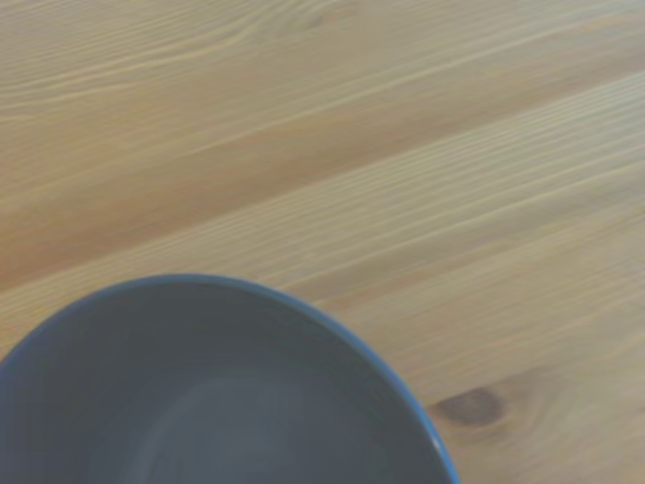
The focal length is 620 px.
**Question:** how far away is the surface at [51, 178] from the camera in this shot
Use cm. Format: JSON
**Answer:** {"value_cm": 28.2}

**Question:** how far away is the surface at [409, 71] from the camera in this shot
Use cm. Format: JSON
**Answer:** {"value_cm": 29.0}

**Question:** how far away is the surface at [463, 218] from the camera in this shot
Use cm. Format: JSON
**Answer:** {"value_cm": 26.1}

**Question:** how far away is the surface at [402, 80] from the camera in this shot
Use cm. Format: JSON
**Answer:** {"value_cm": 28.9}

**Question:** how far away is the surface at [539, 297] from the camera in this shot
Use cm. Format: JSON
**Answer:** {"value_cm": 24.6}

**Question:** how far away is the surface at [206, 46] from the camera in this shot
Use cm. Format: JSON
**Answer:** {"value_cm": 30.3}

